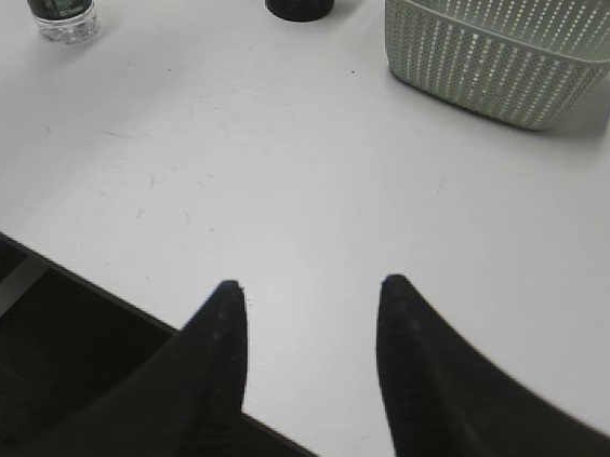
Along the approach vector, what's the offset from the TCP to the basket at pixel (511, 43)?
33.0 centimetres

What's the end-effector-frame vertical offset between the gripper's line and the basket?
up by 1.5 centimetres

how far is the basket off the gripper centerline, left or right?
right by 16.0 centimetres

